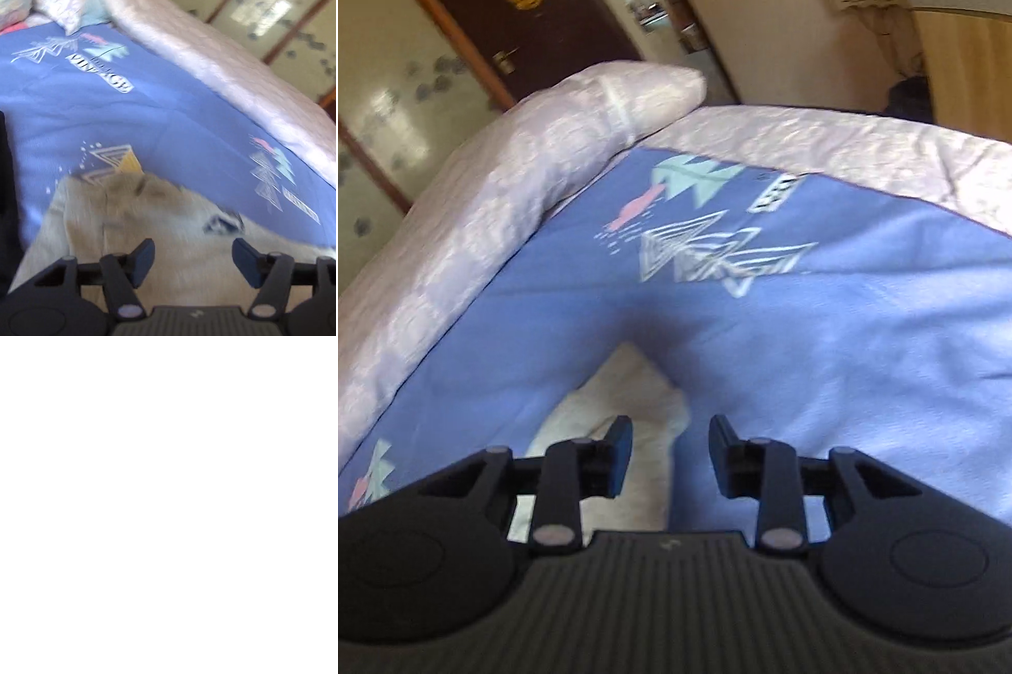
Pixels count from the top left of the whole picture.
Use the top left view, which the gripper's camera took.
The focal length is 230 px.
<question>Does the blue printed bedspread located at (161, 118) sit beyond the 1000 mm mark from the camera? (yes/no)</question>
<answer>No</answer>
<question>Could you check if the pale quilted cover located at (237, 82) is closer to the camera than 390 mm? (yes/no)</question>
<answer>No</answer>
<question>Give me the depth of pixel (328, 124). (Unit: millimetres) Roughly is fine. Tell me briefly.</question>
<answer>The camera is separated from pixel (328, 124) by 1073 mm.</answer>
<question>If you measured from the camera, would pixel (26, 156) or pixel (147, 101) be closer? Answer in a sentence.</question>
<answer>Weighing pixel (26, 156) against pixel (147, 101) for camera distance, the nearer is pixel (26, 156).</answer>
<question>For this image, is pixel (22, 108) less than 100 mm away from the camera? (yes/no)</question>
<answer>No</answer>
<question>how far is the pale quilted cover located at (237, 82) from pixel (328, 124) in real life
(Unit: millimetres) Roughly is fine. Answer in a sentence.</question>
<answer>The vector from pixel (328, 124) to the pale quilted cover located at (237, 82) has a length of 812 mm.</answer>
